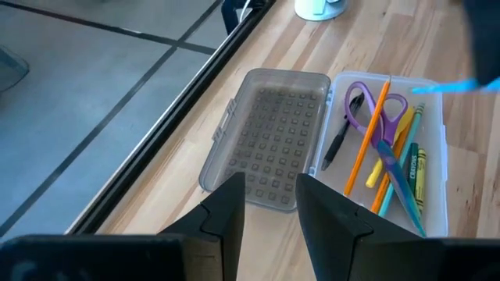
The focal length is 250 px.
**Question:** After going 8 centimeters forward, am I still short of the orange pencil near [368, 133]?
**Answer:** yes

**Question:** Give the lateral move that would center the gripper on the orange pencil near [368, 133]. Report lengths in centimetres. No need to be exact.
**Answer:** 13 centimeters right

